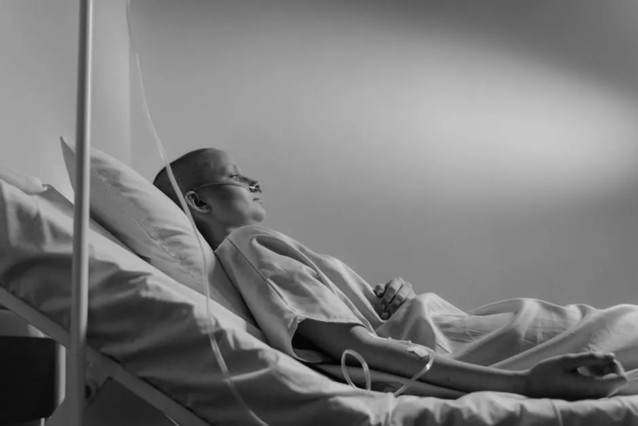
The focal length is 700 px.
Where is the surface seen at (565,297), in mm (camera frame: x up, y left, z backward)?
(-298, -865, -2471)

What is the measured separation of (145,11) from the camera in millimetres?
2379

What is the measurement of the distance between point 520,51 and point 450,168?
53cm

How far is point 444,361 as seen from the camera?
100 cm

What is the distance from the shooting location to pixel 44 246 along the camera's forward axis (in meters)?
0.85

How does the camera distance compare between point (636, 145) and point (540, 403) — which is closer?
point (540, 403)

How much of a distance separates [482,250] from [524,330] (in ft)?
4.37

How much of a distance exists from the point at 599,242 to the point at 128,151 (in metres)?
1.67

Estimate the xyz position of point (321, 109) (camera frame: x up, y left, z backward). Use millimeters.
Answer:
(363, -8, -2475)

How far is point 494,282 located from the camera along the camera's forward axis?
245cm

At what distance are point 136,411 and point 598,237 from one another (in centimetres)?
206

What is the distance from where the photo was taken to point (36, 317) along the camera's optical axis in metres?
0.83

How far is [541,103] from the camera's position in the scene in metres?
2.60

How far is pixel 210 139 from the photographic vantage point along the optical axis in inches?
92.6

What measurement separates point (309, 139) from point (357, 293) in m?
1.09

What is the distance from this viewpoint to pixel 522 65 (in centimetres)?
261

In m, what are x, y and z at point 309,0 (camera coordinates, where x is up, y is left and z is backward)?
(0.76, 0.04, -2.52)

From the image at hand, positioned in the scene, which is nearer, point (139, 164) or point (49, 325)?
point (49, 325)

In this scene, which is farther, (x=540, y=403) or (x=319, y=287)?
(x=319, y=287)

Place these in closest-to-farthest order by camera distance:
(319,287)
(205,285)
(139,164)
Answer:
(205,285) < (319,287) < (139,164)

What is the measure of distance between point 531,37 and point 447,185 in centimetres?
66

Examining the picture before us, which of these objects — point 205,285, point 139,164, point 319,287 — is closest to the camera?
point 205,285

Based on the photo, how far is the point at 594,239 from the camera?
2518 millimetres
